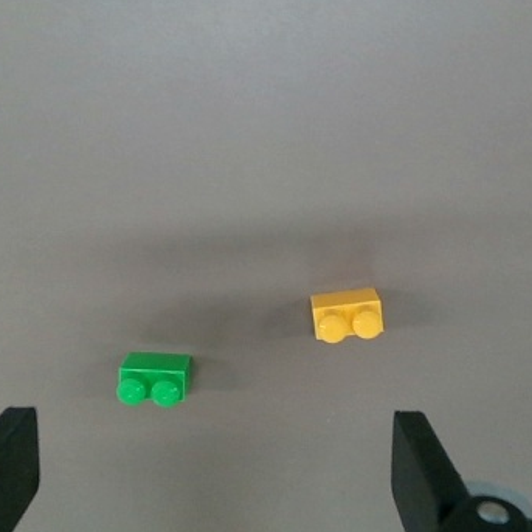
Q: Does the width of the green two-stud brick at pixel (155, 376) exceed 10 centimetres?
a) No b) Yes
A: a)
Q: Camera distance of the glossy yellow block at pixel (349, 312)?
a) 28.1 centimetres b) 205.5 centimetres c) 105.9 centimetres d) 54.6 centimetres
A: d)
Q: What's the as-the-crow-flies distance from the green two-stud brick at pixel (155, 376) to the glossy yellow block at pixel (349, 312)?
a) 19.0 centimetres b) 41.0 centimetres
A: a)
